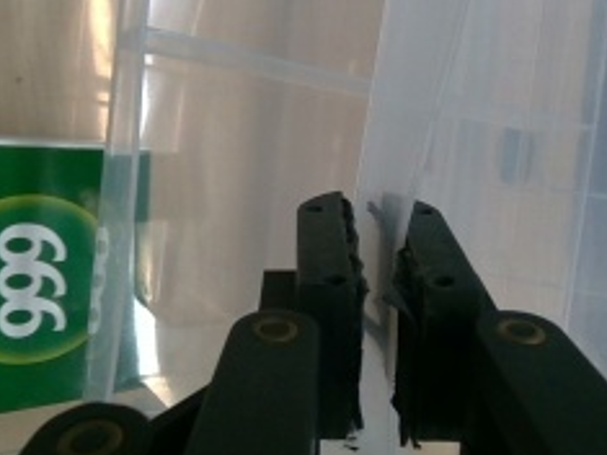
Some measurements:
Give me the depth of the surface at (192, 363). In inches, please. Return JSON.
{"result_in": 11.2}
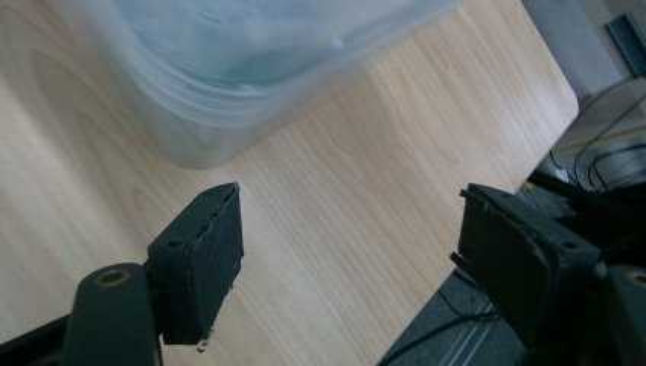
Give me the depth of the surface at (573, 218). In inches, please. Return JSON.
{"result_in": 48.3}
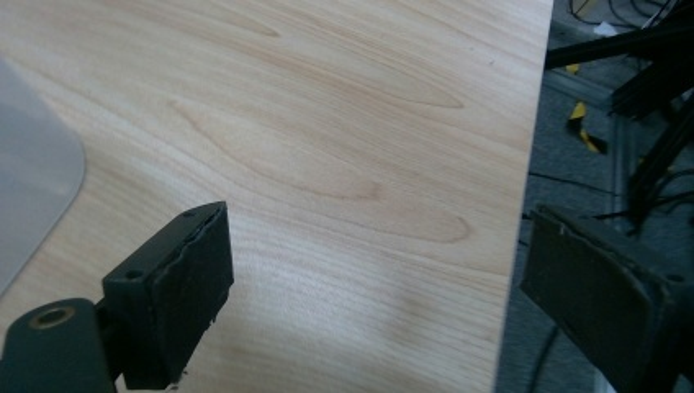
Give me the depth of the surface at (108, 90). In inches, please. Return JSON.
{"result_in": 5.9}
